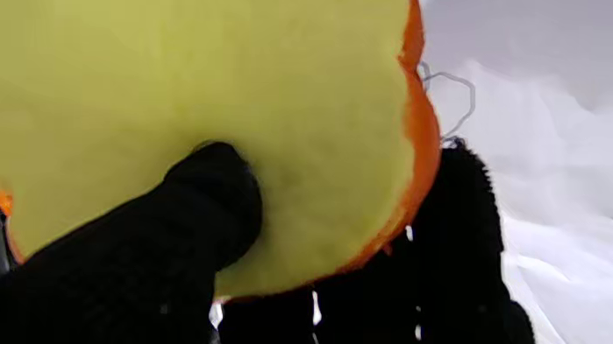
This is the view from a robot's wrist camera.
Prompt: the surface at (x=238, y=183) or the surface at (x=524, y=285) nearer to camera
Response: The surface at (x=238, y=183).

Prompt: How much further from the camera does the surface at (x=510, y=232) appear to be than the surface at (x=85, y=87)? A rough figure will do.
Response: 0.52 metres.

Prompt: Can you estimate how far the surface at (x=510, y=232) is from the surface at (x=317, y=161)? A rough figure will do.
Response: 0.59 metres.

Prompt: is the camera less than 0.14 metres away from the surface at (x=235, y=104)
Response: Yes.

Prompt: Using depth, how far is the surface at (x=524, y=285) from the surface at (x=238, y=183)? A rough figure will do.
Response: 0.61 metres.

Prompt: Please report the distance between the lens and the surface at (x=317, y=161). A rough figure will do.
Response: 0.11 metres.

Prompt: I'd like the distance from the camera to the surface at (x=365, y=169). A rough figure will do.
Response: 0.10 metres.

